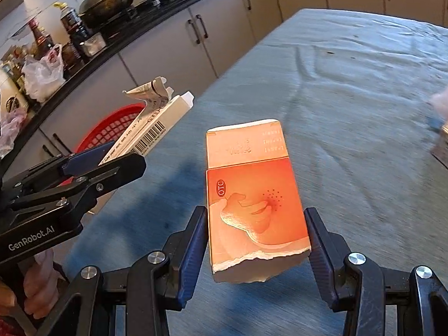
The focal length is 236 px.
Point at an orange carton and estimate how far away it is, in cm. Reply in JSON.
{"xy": [255, 189], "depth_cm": 11.6}
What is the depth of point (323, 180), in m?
0.198
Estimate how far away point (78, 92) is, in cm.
61.7
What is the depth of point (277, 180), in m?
0.118
